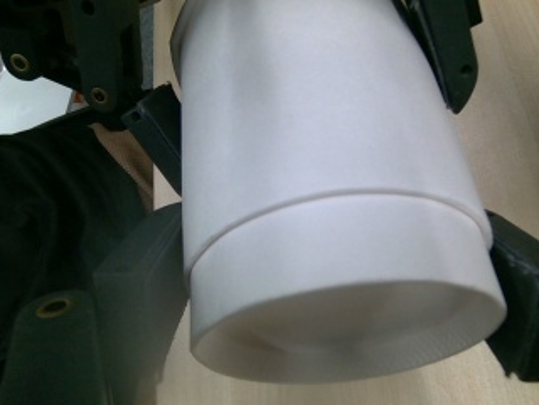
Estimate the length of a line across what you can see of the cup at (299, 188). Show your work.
Physical span ≈ 5.5 cm
Endpoints: (182, 195), (472, 179)
Apparent span = sqrt((472 - 182)^2 + (195 - 179)^2) = 290 px
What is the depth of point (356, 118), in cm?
6.1
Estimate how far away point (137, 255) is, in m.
0.07
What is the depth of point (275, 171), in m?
0.06
